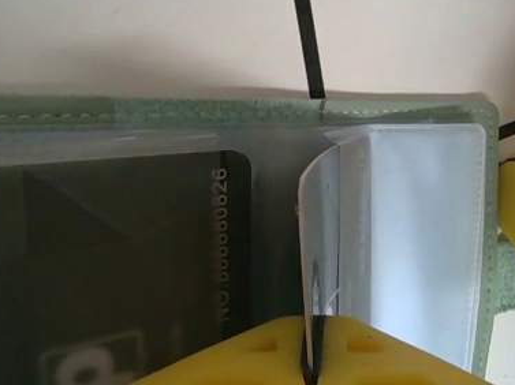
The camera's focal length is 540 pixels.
<question>tcp to the card holder at (144, 111) along the approach axis, how far</question>
<answer>2.1 cm</answer>
<question>What's the distance between the gripper's fingertips and the dark card at (48, 268)?</question>
<answer>4.6 cm</answer>
<question>Which way is the card holder at (144, 111) from the fingertips, left or right, and how far?</question>
<answer>Left: 3.0 cm</answer>
